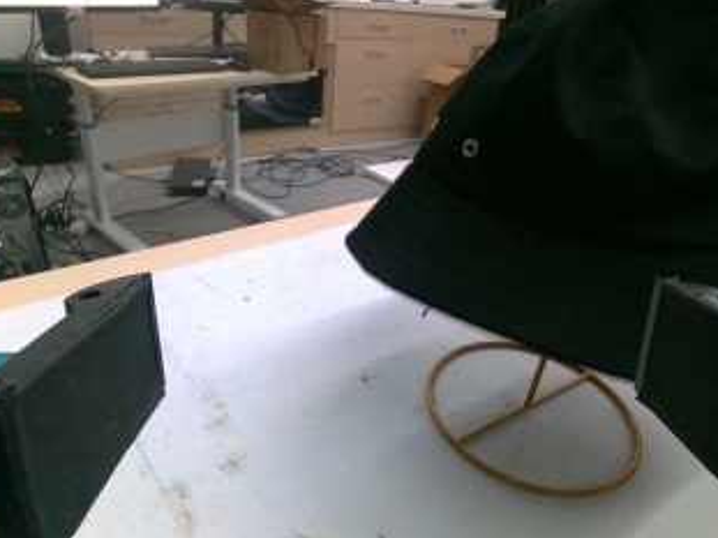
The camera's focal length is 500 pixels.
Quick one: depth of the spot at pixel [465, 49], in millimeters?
Along the camera's viewing axis, the spot at pixel [465, 49] is 3423 millimeters out.
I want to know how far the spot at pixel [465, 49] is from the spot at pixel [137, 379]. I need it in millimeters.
The straight-line distance between the spot at pixel [465, 49] and the spot at pixel [137, 379] is 3750 millimeters.
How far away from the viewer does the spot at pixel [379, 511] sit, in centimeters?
The spot at pixel [379, 511] appears at a camera distance of 30.7 centimeters.
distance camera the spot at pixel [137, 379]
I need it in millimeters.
Along the camera's viewing axis, the spot at pixel [137, 379] is 78 millimeters out.
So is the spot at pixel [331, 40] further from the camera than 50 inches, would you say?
Yes
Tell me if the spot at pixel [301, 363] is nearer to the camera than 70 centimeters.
Yes
